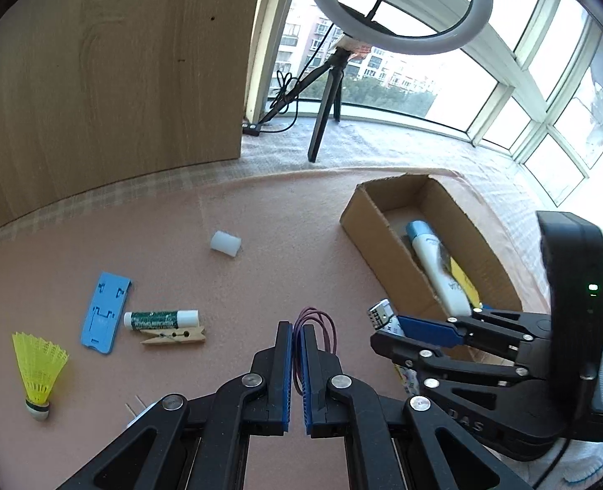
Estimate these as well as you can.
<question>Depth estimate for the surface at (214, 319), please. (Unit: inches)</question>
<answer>~8.5 inches</answer>
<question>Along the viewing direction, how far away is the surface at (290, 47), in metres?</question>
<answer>~0.363 metres</answer>
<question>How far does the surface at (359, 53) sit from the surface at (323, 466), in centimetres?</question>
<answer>~54.0 centimetres</answer>
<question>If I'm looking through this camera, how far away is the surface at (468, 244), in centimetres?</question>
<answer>~32.4 centimetres</answer>
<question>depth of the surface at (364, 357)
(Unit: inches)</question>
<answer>~9.1 inches</answer>
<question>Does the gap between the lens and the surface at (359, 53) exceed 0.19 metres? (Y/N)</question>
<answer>Y</answer>
